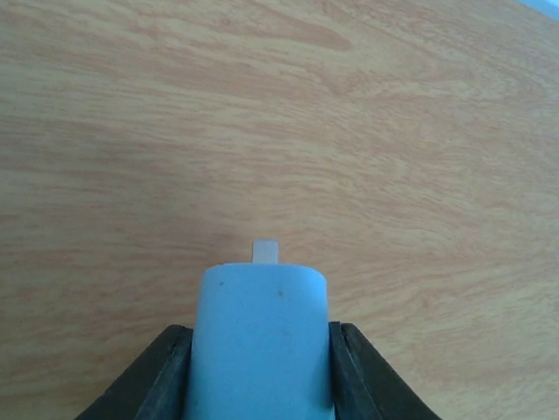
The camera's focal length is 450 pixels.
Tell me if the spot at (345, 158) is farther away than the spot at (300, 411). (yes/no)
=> yes
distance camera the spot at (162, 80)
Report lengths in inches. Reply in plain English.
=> Somewhere near 5.0in.
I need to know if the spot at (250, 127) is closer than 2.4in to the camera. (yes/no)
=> no
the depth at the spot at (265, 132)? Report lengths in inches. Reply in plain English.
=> It's about 5.6in away.
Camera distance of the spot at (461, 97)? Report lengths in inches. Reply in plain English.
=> I'd estimate 8.2in.
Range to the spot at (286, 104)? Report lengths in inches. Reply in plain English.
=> 5.9in.
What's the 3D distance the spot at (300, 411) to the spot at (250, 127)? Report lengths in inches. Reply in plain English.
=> Roughly 3.5in in a straight line.
